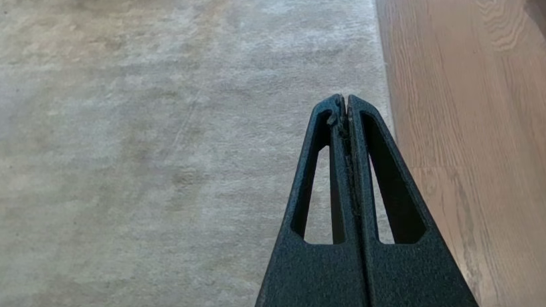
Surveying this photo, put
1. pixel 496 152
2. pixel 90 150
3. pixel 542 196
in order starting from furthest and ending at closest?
pixel 90 150, pixel 496 152, pixel 542 196

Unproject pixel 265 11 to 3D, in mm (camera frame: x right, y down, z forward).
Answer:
(-20, -399, 1202)

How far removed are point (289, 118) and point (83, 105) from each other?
512 mm

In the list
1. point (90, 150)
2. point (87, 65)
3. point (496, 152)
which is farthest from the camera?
point (87, 65)

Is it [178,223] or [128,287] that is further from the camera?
[178,223]

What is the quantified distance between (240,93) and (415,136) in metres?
0.418

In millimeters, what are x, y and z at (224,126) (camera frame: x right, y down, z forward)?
(-107, -60, 985)

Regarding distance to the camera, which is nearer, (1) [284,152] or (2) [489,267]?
(2) [489,267]

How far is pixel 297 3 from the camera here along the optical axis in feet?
3.948

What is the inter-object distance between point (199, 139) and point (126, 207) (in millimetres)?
206

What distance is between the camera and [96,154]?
992 mm

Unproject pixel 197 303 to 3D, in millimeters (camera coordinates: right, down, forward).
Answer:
(-129, 260, 769)

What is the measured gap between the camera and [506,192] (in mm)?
796

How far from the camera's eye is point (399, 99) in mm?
960

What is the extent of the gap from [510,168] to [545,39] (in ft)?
1.365

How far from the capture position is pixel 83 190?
944mm

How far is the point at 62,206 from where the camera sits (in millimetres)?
930

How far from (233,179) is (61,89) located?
0.550 meters

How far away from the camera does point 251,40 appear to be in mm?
1140

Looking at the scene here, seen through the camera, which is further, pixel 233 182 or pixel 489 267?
pixel 233 182

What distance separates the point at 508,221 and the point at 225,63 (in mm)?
734

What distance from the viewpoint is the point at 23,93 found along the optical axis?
3.743 feet

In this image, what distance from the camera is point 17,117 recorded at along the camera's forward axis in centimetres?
109.4
